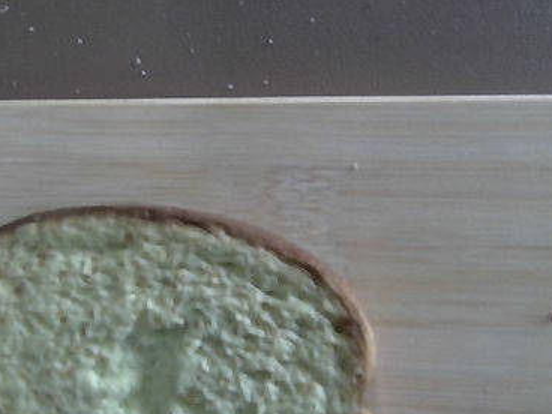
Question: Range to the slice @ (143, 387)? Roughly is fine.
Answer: About 15 cm

